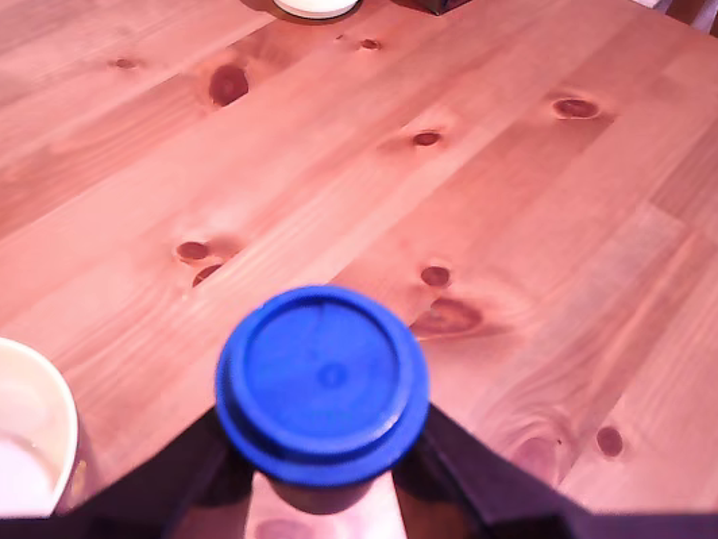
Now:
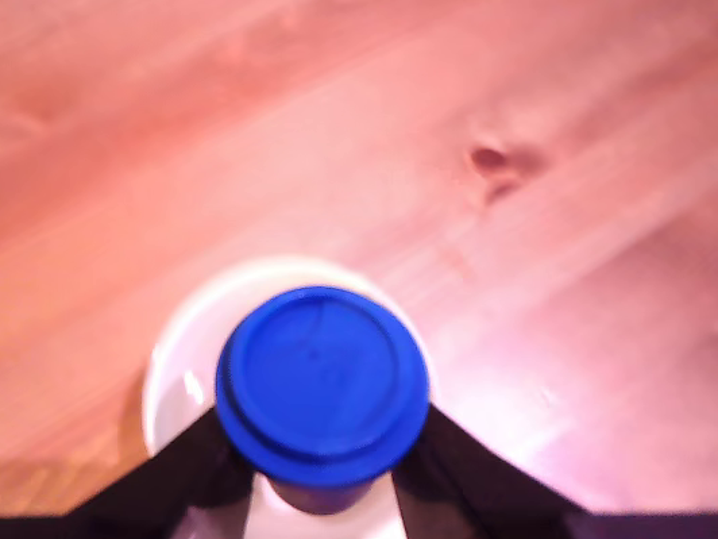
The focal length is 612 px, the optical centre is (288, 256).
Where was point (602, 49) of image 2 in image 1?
[277, 156]
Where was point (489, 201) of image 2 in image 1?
[195, 283]
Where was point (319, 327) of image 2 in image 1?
moved
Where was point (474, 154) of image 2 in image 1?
[180, 249]
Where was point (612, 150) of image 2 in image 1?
[292, 226]
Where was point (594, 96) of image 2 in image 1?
[274, 190]
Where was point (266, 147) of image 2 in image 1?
out of view
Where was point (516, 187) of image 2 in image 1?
[217, 267]
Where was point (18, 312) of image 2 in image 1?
out of view
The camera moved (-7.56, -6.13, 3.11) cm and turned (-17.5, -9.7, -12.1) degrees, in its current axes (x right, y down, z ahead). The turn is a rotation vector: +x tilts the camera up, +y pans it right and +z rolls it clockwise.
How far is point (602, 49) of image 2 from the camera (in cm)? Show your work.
In image 1: (277, 156)
Lens distortion: small
Without the rotation = (277, 156) rotated by (17.5, 9.7, 12.1) degrees = (431, -43)
Disparity in x = 431 - 602 = -171 px
Pixels from centre = 431 - 288 = 143 px
Depth = (focal length * move right - pixels from centre * move ahead) / disparity = (612 * (-7.56) - 143 * 3.11) / (-171) = (-4626.72 - 444.73) / (-171) = -5071.45 / (-171) = 29.7 cm
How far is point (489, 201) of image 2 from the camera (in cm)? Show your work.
In image 1: (195, 283)
Lens distortion: small
Without the rotation = (195, 283) rotated by (17.5, 9.7, 12.1) degrees = (314, 84)
Disparity in x = 314 - 489 = -175 px
Pixels from centre = 314 - 288 = 26 px
Depth = (focal length * move right - pixels from centre * move ahead) / disparity = (612 * (-7.56) - 26 * 3.11) / (-175) = (-4626.72 - 80.86) / (-175) = -4707.58 / (-175) = 26.9 cm
